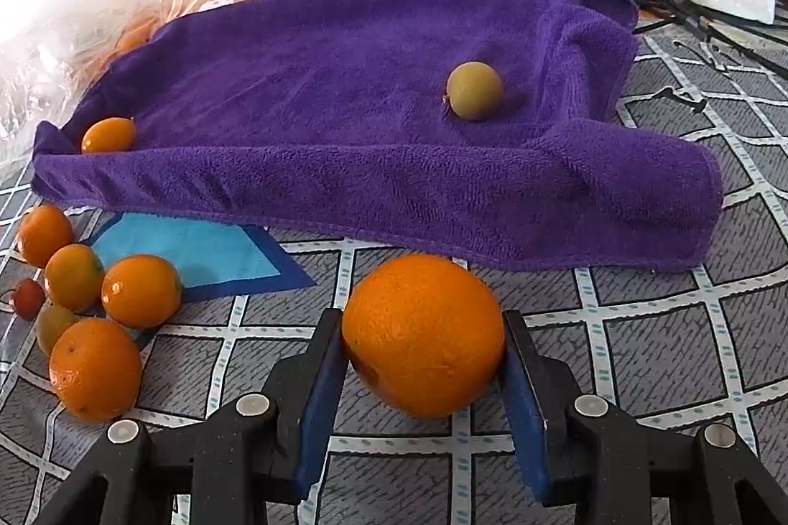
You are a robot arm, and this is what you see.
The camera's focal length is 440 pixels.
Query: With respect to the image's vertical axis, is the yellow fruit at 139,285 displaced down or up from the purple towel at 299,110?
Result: down
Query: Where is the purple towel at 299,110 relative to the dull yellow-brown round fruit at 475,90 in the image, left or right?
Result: left
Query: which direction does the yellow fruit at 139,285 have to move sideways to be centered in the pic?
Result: right
